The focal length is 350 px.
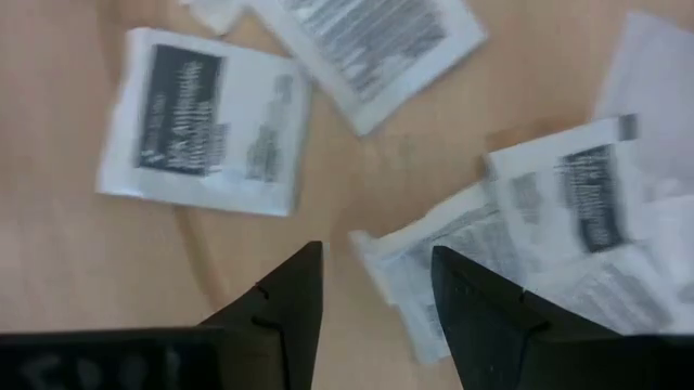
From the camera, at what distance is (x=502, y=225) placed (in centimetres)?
11.9

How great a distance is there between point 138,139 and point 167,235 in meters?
0.031

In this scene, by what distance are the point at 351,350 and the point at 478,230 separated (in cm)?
5.9

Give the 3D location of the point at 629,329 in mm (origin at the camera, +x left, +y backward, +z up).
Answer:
(-103, -128, -49)

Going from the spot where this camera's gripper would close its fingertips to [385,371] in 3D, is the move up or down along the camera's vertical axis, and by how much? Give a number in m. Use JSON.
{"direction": "down", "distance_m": 0.041}

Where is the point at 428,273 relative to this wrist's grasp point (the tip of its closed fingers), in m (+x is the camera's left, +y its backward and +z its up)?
(-0.016, -0.008, -0.006)

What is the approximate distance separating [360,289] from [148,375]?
0.281 ft

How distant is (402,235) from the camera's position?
0.382ft

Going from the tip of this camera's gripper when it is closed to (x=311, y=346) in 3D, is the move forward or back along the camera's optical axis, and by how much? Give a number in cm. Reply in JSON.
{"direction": "back", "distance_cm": 2.2}

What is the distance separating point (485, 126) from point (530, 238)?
0.042 m

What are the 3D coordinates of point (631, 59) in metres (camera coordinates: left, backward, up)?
(-0.099, -0.122, 0.049)

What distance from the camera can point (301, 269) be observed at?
8.5 cm

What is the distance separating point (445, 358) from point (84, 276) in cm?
12.2

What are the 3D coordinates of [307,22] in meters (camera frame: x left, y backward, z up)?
(0.013, -0.108, 0.054)

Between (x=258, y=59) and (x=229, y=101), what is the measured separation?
0.052ft

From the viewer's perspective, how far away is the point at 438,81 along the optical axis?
0.115 m

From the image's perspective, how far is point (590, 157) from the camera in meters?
0.121

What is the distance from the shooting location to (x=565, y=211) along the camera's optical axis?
0.121 metres

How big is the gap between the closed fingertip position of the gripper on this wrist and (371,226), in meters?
0.012

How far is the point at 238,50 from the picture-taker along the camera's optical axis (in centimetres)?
10.6

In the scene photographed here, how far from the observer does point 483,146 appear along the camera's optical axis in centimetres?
11.9

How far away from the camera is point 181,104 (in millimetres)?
105
